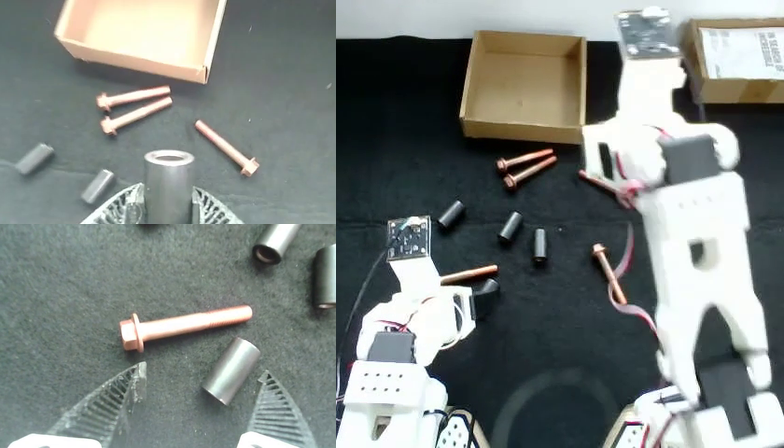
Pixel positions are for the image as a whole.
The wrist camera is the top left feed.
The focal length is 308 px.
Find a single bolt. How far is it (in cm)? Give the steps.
Position in the image: (226, 148)
Edges: (205, 123), (254, 172)
Size in the image = √((254 - 205)² + (172 - 123)²) = 69 px
Actual size ≈ 7.0 cm
Depth = focal length · actual size / size in the image = 308 · 7.0 / 69 = 31.2 cm
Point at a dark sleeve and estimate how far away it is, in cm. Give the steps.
Position in the image: (168, 200)
Edges: (145, 201), (191, 202)
Size in the image = √((191 - 145)² + (202 - 201)²) = 46 px
Actual size ≈ 1.9 cm
Depth = focal length · actual size / size in the image = 308 · 1.9 / 46 = 12.7 cm
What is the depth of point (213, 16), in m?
0.33
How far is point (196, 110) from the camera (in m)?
0.32
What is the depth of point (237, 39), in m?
0.33
